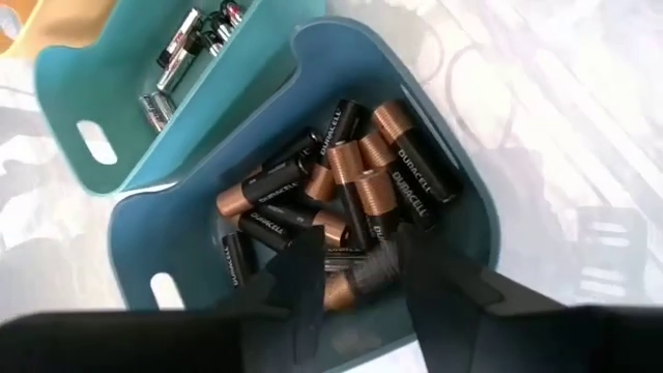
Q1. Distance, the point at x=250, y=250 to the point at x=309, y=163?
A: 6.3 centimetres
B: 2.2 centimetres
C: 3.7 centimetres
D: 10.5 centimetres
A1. A

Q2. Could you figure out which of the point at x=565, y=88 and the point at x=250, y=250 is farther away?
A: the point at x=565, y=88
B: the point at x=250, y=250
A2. B

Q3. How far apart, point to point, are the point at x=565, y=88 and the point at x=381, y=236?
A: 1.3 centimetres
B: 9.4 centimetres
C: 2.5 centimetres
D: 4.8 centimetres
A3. B

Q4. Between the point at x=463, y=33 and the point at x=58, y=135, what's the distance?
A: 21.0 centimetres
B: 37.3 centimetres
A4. A

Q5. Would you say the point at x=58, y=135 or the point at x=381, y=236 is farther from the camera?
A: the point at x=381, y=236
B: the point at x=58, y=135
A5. B

